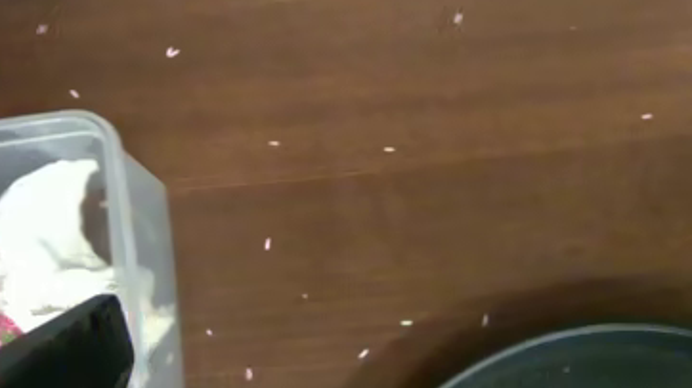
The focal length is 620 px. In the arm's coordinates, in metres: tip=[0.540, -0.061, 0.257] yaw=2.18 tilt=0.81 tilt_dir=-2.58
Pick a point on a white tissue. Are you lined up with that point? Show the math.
White tissue: pixel (48, 236)
Going straight down, the gripper lands at: (412, 331)
Error right in the picture ≈ -0.179 m
Error up in the picture ≈ 0.042 m
Picture right, in the arm's axes = (cos(yaw), sin(yaw)) = (cos(2.18), sin(2.18)) = (-0.572, 0.820)
Picture up, in the arm's axes = (-sin(yaw), cos(yaw)) = (-0.820, -0.572)
Move = error right × picture right + error up × picture up = -0.179 × (-0.572, 0.820) + 0.042 × (-0.820, -0.572) = (0.068, -0.171) m
Target = tip + move = (0.540, -0.061) + (0.068, -0.171) = (0.608, -0.232) m
Length of the move = √(0.068² + (-0.171)²) = 0.184 m
Lined up (within 0.02 m)? 0.184 ≥ 0.02, so no
